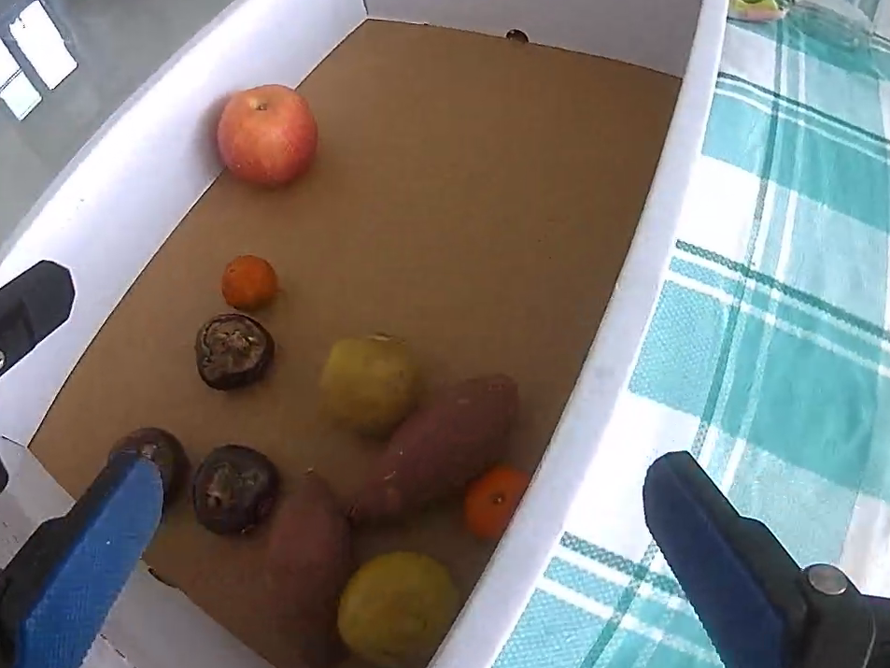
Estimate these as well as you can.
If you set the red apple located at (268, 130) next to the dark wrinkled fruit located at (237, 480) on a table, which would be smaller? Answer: dark wrinkled fruit
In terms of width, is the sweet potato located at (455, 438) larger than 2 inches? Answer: No
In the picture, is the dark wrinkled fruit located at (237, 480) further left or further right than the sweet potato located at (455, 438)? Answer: left
